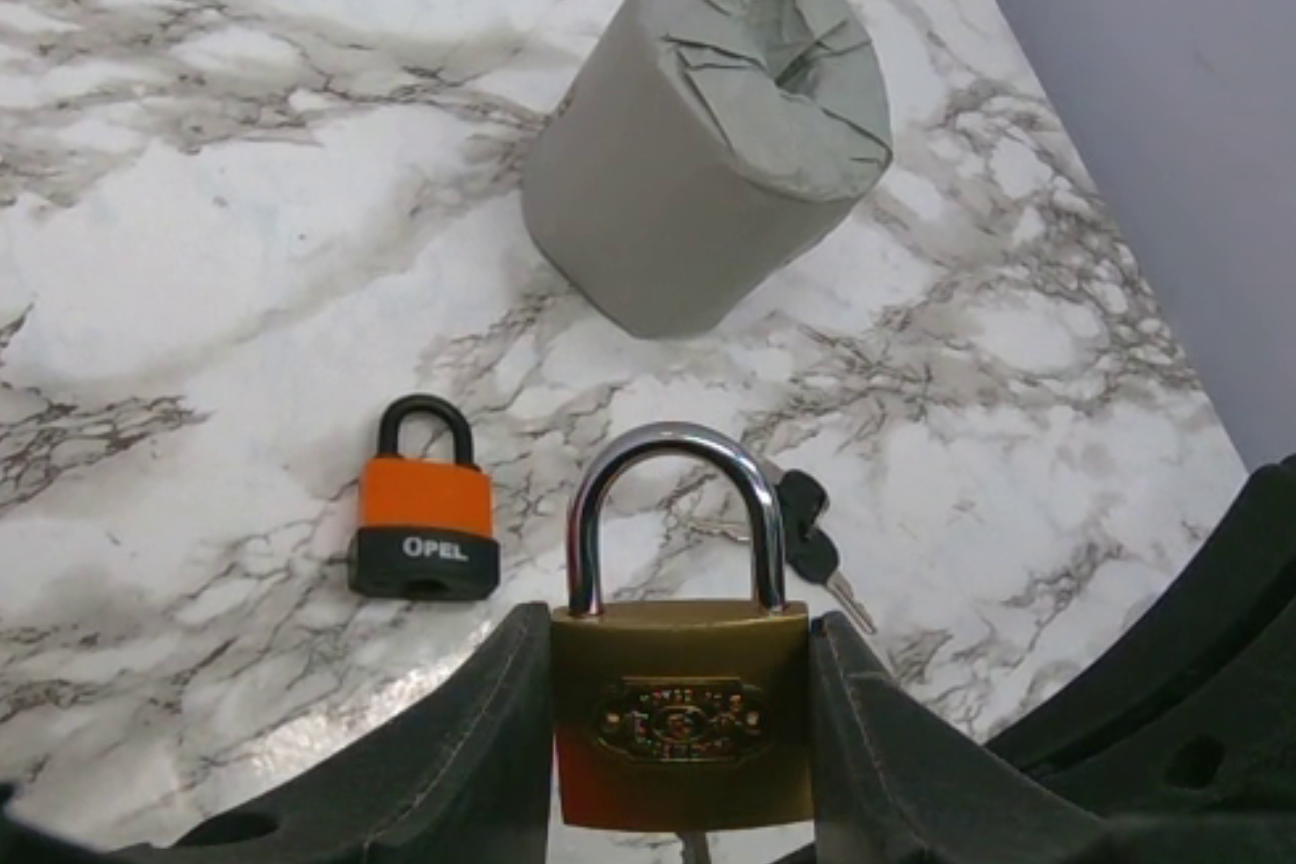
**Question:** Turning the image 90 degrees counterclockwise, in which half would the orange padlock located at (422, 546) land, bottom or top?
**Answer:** bottom

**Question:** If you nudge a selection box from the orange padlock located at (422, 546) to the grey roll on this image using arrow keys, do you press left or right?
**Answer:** right

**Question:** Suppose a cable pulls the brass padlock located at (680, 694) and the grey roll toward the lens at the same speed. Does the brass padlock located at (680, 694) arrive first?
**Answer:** yes

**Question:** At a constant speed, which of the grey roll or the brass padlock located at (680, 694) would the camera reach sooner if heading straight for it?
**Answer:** the brass padlock

